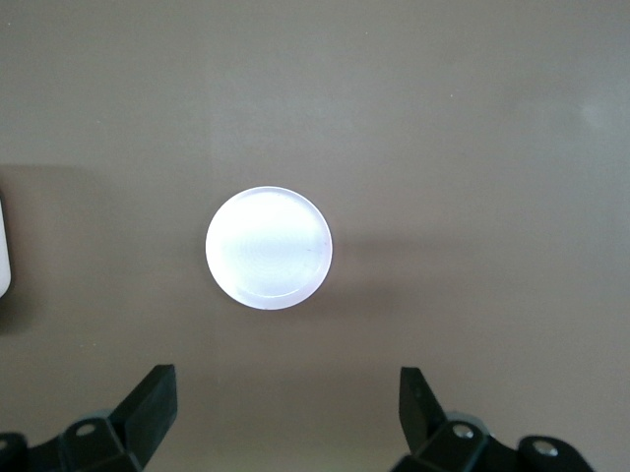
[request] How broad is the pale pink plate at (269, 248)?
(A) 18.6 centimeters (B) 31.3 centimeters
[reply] (A)
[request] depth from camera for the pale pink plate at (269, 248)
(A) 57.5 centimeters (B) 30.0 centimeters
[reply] (A)
